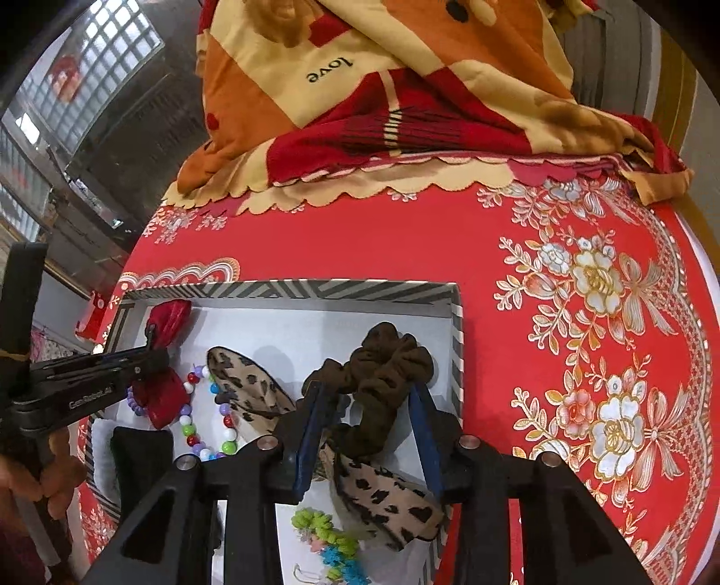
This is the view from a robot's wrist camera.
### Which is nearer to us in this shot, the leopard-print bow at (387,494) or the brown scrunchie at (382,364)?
The leopard-print bow.

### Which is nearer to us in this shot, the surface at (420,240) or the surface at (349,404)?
The surface at (349,404).

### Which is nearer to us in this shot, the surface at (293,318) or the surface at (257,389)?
The surface at (257,389).

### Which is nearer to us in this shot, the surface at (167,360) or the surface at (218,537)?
The surface at (218,537).

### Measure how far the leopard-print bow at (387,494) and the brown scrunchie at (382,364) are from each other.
Approx. 0.063 meters.

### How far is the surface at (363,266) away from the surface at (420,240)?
Approx. 0.046 meters.

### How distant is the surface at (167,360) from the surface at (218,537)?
Approx. 0.143 meters.

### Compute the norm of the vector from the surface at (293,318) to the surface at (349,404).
Approx. 0.072 meters.

